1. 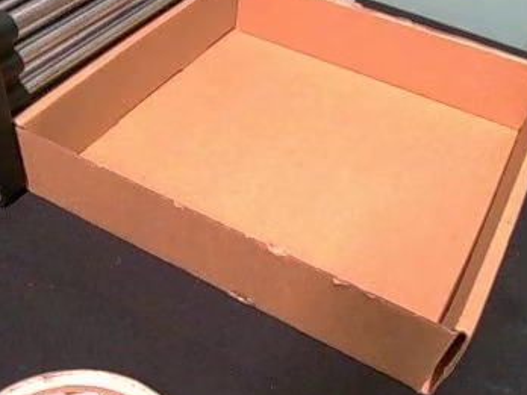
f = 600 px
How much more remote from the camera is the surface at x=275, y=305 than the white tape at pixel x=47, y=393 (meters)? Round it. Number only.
0.04
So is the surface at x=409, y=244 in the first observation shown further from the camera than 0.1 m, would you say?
Yes.
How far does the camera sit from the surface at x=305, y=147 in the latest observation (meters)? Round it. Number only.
0.32
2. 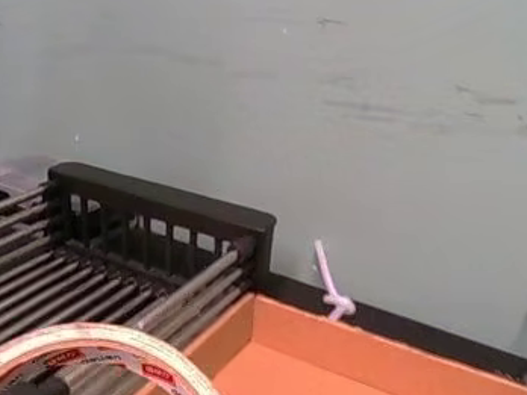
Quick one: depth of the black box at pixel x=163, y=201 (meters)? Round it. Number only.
0.46
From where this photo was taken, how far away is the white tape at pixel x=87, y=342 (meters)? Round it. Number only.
0.18
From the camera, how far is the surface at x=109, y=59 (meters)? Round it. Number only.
0.59
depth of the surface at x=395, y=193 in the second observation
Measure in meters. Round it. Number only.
0.48
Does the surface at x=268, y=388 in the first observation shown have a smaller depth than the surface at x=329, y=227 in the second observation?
Yes.
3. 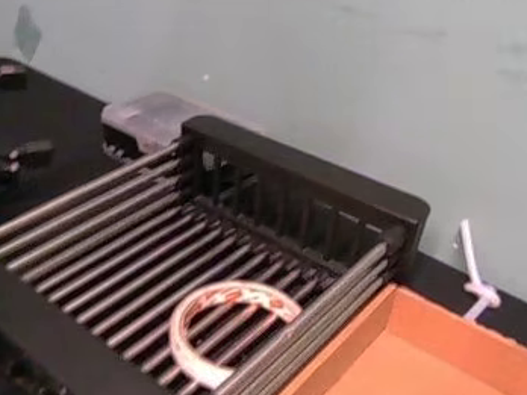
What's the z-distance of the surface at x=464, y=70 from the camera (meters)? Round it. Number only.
0.46
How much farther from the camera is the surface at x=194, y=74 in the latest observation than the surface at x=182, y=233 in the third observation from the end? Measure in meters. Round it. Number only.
0.40
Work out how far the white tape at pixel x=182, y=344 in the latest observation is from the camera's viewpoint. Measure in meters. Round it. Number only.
0.37
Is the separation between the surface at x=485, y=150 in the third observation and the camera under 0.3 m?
No.
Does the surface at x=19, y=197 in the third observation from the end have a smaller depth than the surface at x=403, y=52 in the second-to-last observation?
Yes.
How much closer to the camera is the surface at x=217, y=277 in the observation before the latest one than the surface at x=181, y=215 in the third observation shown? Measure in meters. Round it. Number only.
0.12
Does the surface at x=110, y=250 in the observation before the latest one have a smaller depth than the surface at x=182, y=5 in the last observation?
Yes.
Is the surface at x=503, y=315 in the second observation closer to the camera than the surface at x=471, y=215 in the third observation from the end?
No.
